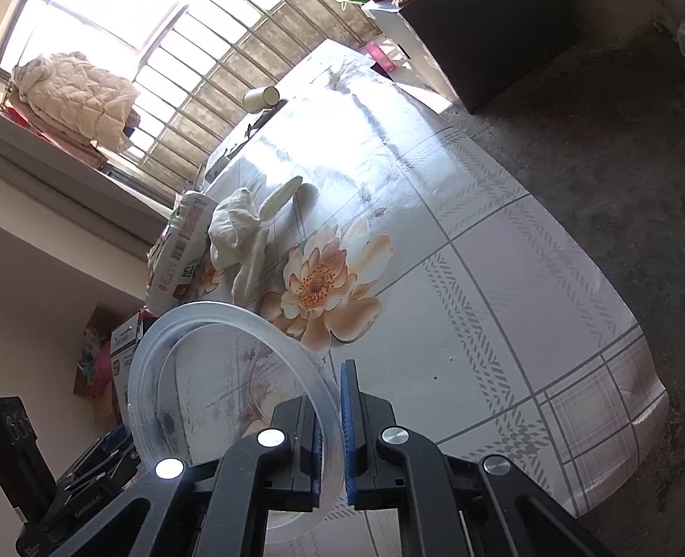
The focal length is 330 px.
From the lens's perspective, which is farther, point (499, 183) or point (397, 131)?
point (397, 131)

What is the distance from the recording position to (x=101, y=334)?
1220mm

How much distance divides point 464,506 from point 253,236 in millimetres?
283

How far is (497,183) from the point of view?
18.1 centimetres

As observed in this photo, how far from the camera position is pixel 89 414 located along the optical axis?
1.189 m

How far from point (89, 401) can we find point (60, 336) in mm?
378

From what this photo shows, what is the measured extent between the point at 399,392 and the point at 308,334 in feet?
0.289

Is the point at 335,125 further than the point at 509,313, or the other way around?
the point at 335,125

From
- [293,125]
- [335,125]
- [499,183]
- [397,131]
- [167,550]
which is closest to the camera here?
[167,550]

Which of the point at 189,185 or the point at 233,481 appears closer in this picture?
the point at 233,481

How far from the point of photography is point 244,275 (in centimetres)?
28.5

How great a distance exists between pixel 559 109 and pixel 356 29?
1611 millimetres

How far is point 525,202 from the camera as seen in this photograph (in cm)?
16.4

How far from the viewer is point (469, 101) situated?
86.3 centimetres

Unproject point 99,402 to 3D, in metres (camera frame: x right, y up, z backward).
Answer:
(-1.102, -0.550, -1.120)

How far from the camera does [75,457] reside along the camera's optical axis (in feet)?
3.263

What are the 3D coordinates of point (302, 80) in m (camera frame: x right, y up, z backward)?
(-0.087, 0.459, -0.663)

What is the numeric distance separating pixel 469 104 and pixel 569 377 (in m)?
1.004

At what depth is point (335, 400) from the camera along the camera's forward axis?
0.327ft

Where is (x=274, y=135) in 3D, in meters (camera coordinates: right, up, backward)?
(-0.105, 0.226, -0.478)

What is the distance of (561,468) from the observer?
3.81 inches

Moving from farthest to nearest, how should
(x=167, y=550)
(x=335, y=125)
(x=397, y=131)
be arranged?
(x=335, y=125) → (x=397, y=131) → (x=167, y=550)

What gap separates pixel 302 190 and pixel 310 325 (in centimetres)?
15.6
